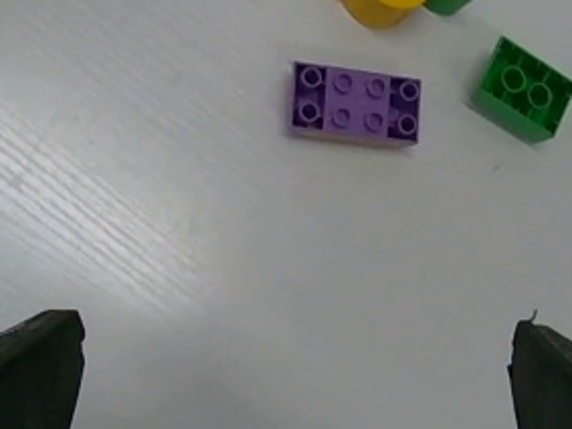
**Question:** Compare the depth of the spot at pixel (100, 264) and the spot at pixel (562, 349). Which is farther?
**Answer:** the spot at pixel (100, 264)

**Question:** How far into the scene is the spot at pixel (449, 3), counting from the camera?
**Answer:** approx. 388 millimetres

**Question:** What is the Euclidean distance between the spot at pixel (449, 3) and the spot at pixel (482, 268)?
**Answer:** approx. 132 millimetres

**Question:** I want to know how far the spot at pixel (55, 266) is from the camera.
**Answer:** approx. 352 millimetres

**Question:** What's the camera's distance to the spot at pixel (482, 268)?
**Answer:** approx. 399 millimetres

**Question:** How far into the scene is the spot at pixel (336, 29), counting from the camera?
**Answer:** approx. 392 millimetres

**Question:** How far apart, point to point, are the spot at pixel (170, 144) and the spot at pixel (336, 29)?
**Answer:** approx. 100 millimetres

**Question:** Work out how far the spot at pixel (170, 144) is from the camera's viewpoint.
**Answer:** approx. 368 millimetres

